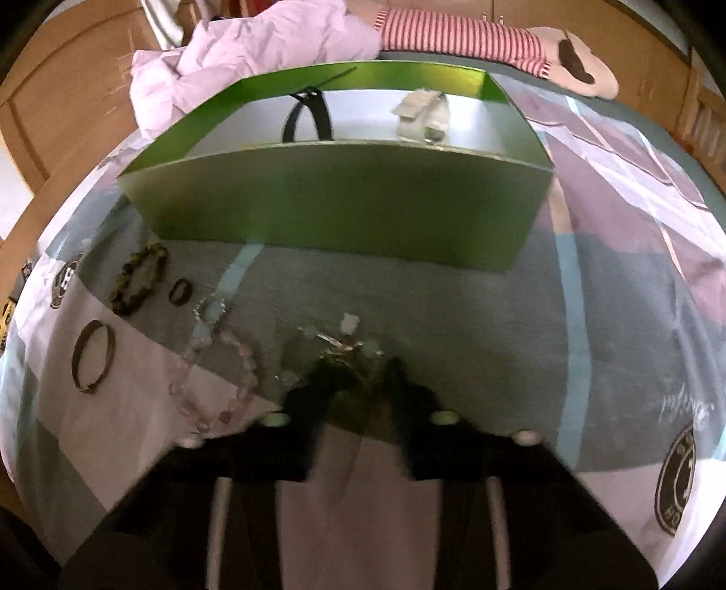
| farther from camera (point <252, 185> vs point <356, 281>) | Point <356, 281> |
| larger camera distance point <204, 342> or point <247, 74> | Point <247, 74> |
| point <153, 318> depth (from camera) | 0.15 metres |
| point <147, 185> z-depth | 0.14 metres |
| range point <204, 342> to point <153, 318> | 0.05 metres |
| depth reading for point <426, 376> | 0.12 metres |
